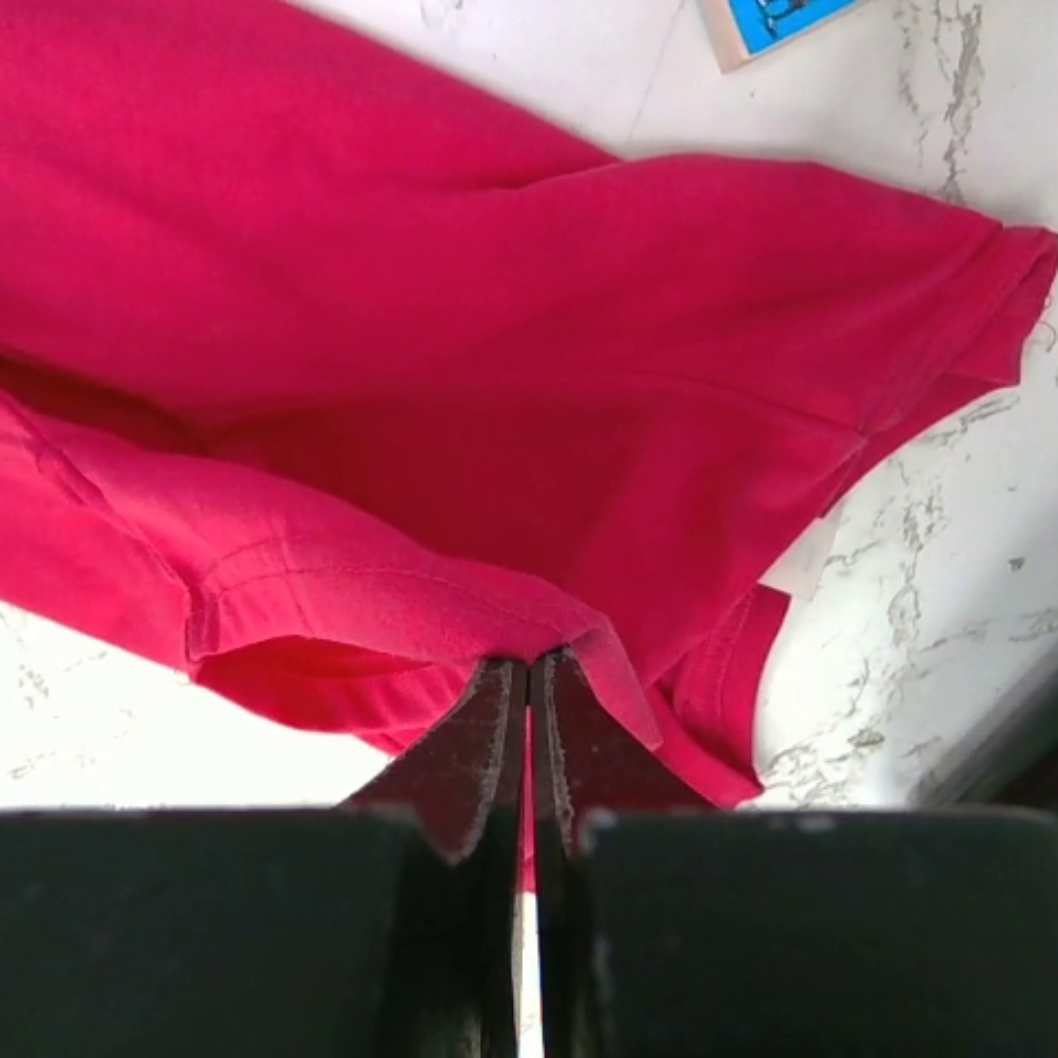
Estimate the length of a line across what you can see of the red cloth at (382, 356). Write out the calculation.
True size ≈ 17.6 cm
Endpoints: (275, 717), (463, 86)
Apparent size = √((463 − 275)² + (717 − 86)²) = 658 px
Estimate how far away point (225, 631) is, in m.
0.196
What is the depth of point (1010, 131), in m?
0.240
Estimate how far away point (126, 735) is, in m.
0.320
